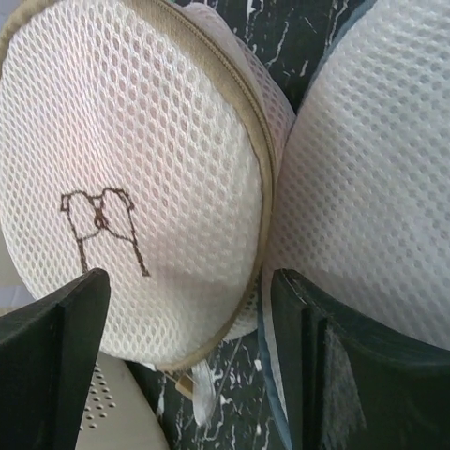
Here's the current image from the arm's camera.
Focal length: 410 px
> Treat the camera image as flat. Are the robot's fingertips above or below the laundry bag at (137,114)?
In the camera image, the robot's fingertips are below the laundry bag at (137,114).
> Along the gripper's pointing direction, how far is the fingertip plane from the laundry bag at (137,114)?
3.6 centimeters ahead.
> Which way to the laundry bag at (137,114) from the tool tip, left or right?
left
